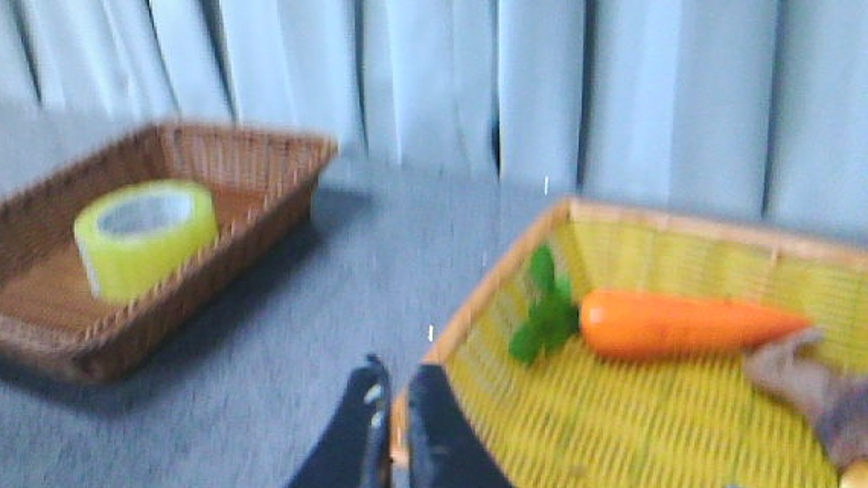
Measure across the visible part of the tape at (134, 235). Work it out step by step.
Real span: about 10.7 cm
Edges: (81, 257), (215, 217)
Span in the image = sqrt((215 - 81)^2 + (257 - 217)^2) = 140 px
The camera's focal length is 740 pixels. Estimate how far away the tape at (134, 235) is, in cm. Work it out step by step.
Distance from the camera = focal length * real span / span in the image = 740 * 10.7 / 140 = 56.6 cm
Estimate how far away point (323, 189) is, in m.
0.77
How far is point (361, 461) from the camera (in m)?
0.09
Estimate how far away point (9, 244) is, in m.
0.65
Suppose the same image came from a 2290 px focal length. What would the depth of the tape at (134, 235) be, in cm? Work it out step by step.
Distance from the camera = focal length * real span / span in the image = 2290 * 10.7 / 140 = 175.0 cm
